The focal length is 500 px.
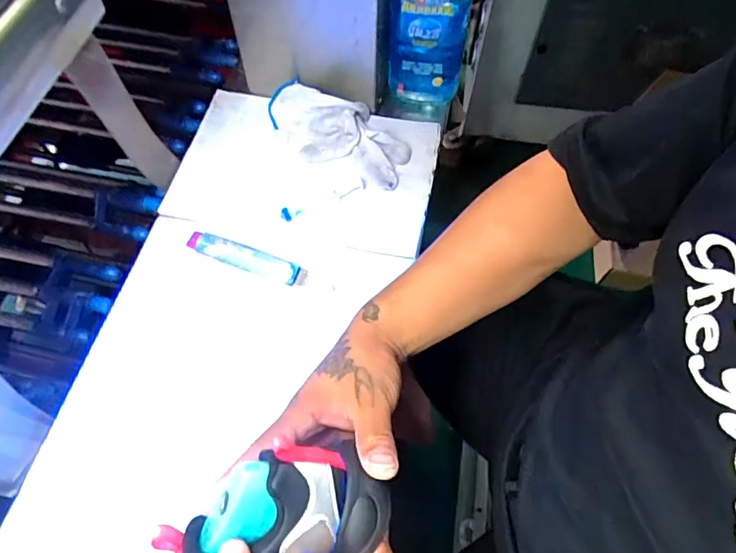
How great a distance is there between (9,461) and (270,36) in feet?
1.669

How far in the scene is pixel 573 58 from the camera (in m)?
1.194

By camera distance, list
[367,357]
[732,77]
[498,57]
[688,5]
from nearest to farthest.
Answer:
[732,77]
[367,357]
[688,5]
[498,57]

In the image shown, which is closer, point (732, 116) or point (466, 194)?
point (732, 116)

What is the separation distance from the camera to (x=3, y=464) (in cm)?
42.9

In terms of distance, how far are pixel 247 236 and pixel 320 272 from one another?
9.1 cm

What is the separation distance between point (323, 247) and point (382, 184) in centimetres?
10.9

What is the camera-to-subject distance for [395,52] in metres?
0.590

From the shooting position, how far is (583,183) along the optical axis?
1.380 feet

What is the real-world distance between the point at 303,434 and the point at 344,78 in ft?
1.458

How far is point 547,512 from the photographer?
36.9 cm

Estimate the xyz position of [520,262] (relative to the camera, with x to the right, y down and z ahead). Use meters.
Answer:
(0.121, -0.011, 0.398)

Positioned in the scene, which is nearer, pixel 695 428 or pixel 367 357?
pixel 695 428

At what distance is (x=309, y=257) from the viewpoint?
1.748 ft

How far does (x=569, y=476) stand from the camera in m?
0.350

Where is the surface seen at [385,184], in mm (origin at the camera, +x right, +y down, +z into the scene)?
(21, -107, 583)

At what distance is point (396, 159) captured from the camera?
1.956 ft

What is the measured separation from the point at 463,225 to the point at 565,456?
0.620 ft

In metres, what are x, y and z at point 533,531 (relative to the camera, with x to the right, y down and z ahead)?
(0.128, 0.197, 0.388)

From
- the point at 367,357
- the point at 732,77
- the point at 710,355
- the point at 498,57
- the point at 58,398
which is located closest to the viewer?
the point at 710,355

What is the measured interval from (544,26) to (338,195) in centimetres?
82.9

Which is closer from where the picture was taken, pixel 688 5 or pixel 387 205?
pixel 387 205

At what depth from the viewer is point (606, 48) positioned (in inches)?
45.80
